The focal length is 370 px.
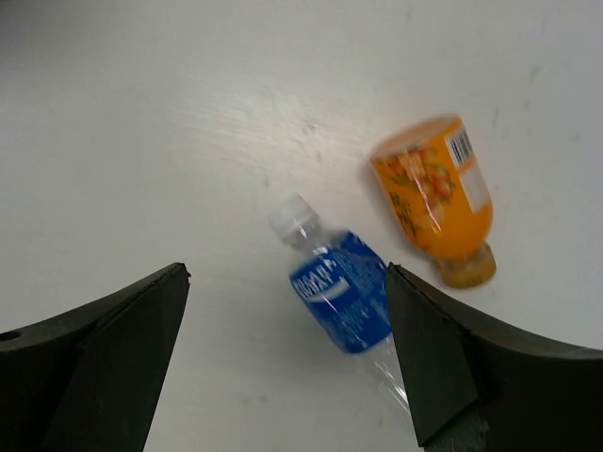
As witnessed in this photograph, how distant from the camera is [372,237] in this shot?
0.295 m

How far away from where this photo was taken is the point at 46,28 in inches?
11.50

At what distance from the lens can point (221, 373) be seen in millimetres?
310

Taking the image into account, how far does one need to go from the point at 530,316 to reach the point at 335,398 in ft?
0.564

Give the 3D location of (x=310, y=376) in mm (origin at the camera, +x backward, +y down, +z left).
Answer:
(-306, 120, -7)

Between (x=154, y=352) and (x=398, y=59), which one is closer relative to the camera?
(x=154, y=352)

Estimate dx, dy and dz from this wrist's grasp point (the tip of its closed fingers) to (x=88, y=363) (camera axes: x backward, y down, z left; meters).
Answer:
(0.069, 0.013, 0.041)

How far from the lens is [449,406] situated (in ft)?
0.281

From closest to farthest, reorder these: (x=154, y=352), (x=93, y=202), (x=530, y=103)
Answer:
(x=154, y=352), (x=530, y=103), (x=93, y=202)

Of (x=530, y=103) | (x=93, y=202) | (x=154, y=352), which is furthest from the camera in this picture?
(x=93, y=202)

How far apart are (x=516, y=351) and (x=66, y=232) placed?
33.7 centimetres

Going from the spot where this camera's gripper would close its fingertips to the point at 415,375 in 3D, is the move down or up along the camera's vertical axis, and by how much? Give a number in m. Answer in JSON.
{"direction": "down", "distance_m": 0.027}

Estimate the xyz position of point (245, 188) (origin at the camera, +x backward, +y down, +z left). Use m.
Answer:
(-0.296, -0.034, 0.045)

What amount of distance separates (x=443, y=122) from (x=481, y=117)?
0.082m

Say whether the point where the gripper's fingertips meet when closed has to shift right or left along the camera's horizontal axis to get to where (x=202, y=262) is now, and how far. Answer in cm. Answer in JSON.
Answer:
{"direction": "left", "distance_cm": 7.5}

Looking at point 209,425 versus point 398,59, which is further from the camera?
point 209,425

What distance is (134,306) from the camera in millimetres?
102

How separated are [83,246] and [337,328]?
0.221 m

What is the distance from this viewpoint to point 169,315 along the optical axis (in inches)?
5.07

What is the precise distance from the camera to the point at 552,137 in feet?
0.926

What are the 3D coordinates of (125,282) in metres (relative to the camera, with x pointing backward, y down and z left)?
(-0.307, 0.043, 0.147)

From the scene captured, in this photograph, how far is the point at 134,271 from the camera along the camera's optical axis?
1.003 feet

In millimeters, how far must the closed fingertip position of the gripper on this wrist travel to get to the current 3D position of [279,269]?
152

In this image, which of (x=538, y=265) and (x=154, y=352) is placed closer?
(x=154, y=352)

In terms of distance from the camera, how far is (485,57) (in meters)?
0.280

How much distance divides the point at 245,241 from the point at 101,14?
0.701ft
